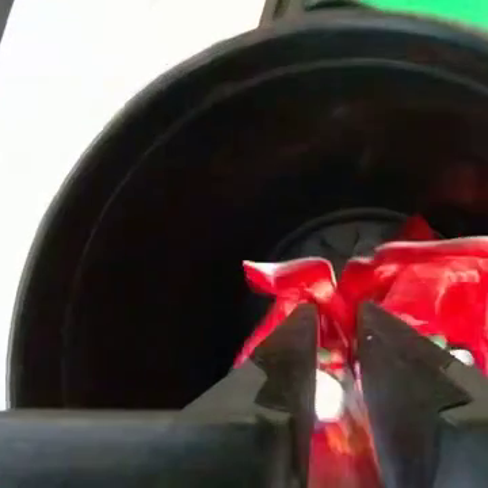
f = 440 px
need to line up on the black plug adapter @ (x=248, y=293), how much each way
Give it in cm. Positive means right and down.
Not in this picture
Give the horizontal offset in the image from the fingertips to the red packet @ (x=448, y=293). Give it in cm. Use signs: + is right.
+3.0
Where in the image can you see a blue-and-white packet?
No blue-and-white packet visible
